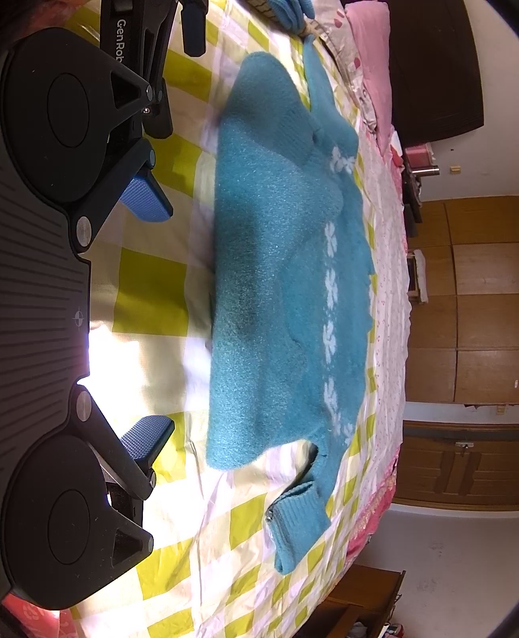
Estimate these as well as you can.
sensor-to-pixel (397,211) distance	110.3 cm.
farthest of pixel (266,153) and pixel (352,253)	Pixel (352,253).
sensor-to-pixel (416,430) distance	238.5 cm.
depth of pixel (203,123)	22.2 cm.
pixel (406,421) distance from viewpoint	245.8 cm.
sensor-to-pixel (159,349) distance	19.3 cm.
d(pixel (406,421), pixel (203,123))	300.2 cm.
